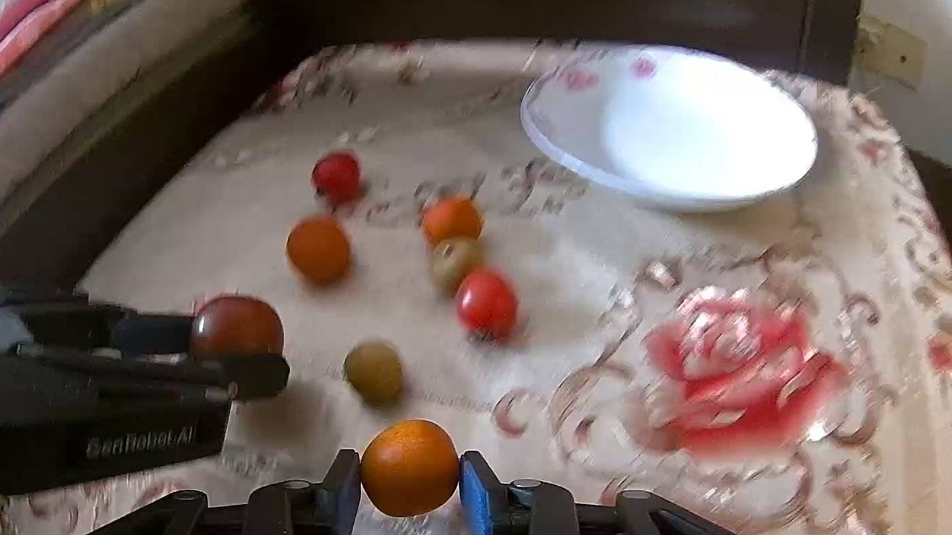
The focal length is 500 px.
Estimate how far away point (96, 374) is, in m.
0.119
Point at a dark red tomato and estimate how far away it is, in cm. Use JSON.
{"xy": [485, 293], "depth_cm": 21.2}
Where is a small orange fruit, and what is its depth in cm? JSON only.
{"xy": [410, 467], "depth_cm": 13.4}
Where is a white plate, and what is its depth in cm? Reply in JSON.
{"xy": [676, 129], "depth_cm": 27.6}
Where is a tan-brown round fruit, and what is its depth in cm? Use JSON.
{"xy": [372, 370], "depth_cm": 20.9}
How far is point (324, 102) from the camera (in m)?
0.404
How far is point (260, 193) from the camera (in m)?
0.337
